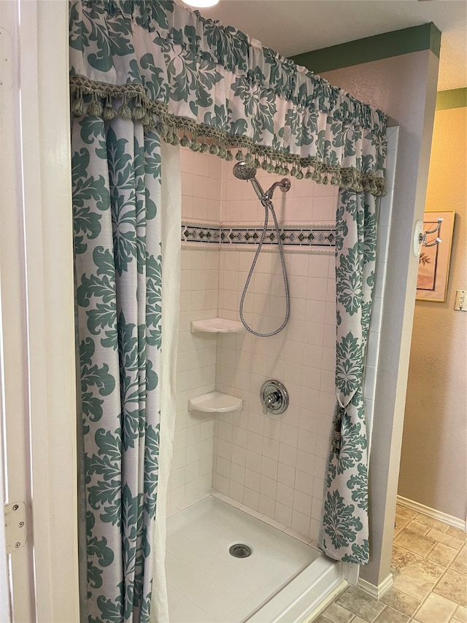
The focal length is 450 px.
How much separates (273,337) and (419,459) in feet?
4.36

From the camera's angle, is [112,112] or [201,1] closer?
[112,112]

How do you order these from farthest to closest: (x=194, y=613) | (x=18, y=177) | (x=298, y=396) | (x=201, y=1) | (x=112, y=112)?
(x=298, y=396) > (x=194, y=613) > (x=201, y=1) > (x=112, y=112) > (x=18, y=177)

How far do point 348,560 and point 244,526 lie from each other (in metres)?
0.65

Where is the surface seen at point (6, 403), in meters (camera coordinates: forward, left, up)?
(0.66, 0.33, -0.13)

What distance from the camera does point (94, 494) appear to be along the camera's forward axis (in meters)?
1.05

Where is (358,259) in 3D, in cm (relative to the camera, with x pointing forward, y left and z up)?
(190, -53, 22)

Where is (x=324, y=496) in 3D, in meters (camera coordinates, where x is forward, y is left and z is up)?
(2.19, -0.44, -0.89)

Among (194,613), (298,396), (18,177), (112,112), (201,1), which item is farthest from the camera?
(298,396)

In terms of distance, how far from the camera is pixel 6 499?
2.24 ft

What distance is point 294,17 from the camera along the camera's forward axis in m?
1.90

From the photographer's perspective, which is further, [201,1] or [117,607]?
[201,1]

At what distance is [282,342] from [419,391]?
1.07 meters

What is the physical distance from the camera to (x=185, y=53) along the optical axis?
3.69ft

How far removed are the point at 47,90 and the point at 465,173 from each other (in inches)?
99.9

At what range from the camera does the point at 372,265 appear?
1.97 metres

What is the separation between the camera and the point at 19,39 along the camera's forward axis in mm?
635

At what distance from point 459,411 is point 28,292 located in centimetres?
269

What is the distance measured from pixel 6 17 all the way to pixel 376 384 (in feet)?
6.22

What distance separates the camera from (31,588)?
72 centimetres

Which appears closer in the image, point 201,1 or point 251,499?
point 201,1

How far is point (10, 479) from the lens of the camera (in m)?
0.68

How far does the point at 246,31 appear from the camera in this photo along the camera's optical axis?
2100mm
